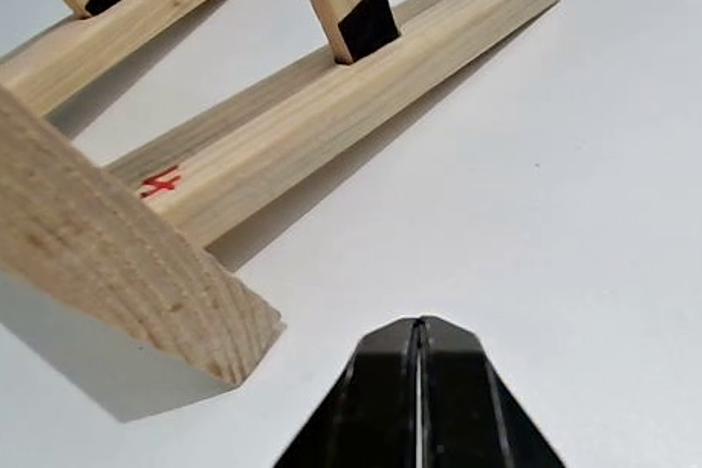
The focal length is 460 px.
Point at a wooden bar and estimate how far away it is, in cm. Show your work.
Pixel: (19, 201)
Endpoints: (25, 279), (109, 176)
Size in the image = sqrt((109 - 25)^2 + (279 - 176)^2) = 133 px
Physical size: about 2.4 cm
Distance from the camera = focal length * physical size / size in the image = 460 * 2.4 / 133 = 8.3 cm
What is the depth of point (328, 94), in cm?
16.0
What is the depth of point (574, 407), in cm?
11.3
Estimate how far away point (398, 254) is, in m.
0.151
